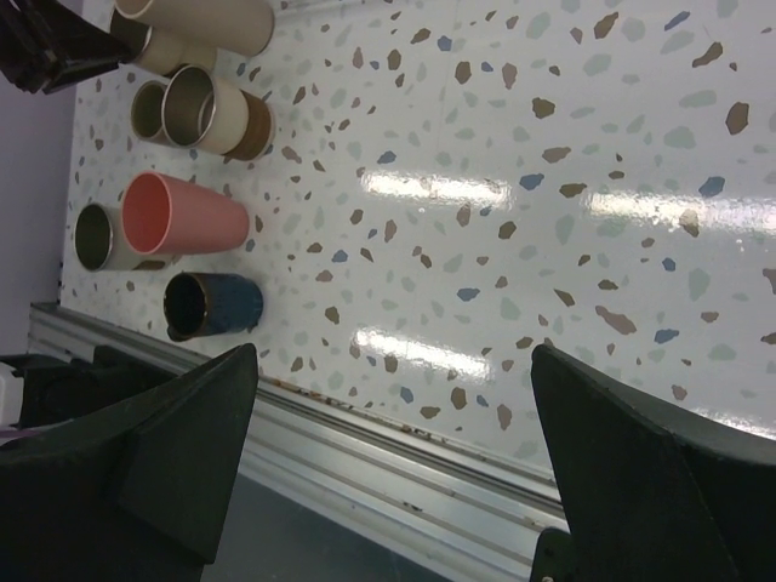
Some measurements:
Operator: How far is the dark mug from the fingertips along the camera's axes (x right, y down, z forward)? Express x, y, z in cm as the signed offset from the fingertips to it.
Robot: [-17.4, -1.3, 28.7]
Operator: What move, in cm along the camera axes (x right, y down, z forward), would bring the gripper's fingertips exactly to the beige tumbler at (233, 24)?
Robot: [-15.8, -28.3, 30.8]
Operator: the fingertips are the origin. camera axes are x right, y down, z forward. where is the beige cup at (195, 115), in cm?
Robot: [-20.5, -20.5, 33.5]
